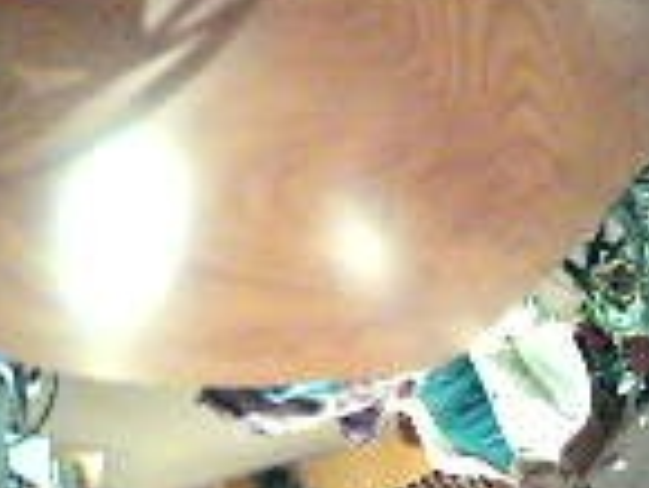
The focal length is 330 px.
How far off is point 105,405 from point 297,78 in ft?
7.71

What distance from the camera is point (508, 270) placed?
28.5 centimetres

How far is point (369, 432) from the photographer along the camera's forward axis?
0.70 meters

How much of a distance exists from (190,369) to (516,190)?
0.802 feet

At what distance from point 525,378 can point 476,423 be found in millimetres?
178

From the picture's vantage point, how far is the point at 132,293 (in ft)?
0.49

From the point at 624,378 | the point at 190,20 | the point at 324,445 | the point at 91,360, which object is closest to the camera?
the point at 190,20

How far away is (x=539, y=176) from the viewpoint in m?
0.20

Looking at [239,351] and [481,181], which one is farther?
[239,351]

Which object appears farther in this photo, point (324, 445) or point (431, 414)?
point (324, 445)

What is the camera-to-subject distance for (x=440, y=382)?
79.8 cm

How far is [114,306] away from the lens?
0.499 feet

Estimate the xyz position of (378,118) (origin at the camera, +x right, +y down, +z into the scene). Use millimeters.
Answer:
(21, -50, 127)

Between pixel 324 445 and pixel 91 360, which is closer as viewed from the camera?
pixel 91 360

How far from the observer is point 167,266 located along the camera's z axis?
14.6cm

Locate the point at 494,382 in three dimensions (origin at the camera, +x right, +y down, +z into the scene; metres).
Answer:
(0.372, 0.329, 0.685)

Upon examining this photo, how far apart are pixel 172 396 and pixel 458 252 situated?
2.15 meters

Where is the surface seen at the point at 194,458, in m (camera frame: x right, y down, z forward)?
(-1.248, 2.008, 2.833)

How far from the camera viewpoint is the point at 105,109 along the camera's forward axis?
0.09 m

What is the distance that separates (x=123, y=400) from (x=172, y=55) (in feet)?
7.43

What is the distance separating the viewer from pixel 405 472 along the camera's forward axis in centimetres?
446.6

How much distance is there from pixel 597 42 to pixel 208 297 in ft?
0.84

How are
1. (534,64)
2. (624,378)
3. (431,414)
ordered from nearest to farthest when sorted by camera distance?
(534,64) → (431,414) → (624,378)
